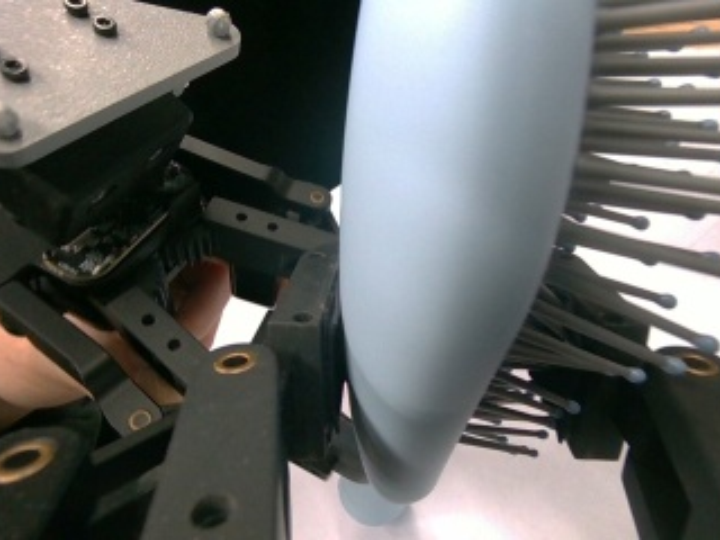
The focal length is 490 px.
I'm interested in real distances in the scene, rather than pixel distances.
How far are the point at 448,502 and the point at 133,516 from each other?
0.174 meters

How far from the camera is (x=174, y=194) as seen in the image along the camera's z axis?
0.510ft

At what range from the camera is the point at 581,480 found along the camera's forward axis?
188mm

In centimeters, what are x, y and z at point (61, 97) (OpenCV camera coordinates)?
(-6.4, -3.7, 11.0)

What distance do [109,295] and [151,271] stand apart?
0.015 metres

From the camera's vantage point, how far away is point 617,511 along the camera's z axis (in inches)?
6.85

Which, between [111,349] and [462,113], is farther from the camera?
[111,349]

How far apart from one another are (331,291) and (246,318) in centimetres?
31.9

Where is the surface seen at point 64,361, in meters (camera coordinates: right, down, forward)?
(-0.077, 0.024, 0.133)

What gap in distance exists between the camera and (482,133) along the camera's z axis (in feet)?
0.155

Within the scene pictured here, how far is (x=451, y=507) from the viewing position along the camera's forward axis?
0.676 ft

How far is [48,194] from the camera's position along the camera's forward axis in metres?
0.123

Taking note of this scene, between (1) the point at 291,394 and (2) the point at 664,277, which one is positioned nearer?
(1) the point at 291,394

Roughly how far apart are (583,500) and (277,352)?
0.164 metres

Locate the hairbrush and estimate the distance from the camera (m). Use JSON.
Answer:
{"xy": [451, 226], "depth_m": 0.052}

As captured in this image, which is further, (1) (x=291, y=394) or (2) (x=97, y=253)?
(2) (x=97, y=253)

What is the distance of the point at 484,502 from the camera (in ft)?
0.658

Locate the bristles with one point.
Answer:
(696,187)

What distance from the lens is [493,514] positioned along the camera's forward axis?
195 mm
